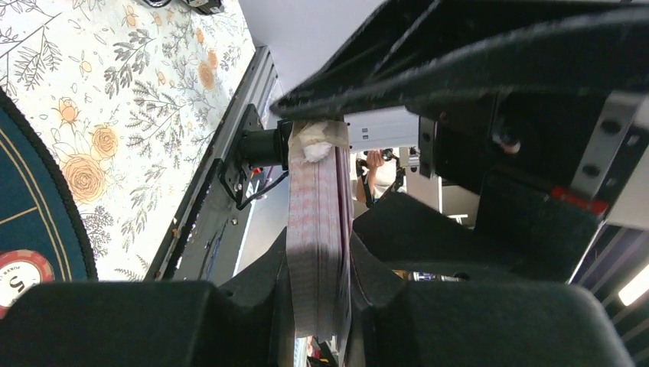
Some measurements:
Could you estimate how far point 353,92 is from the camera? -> Roughly 11.7 cm
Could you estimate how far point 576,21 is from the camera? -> Roughly 9.2 cm
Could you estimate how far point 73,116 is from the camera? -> Roughly 26.3 cm
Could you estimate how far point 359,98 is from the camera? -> Roughly 11.6 cm
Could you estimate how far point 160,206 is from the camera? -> Roughly 35.6 cm
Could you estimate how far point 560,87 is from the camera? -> Roughly 10.1 cm
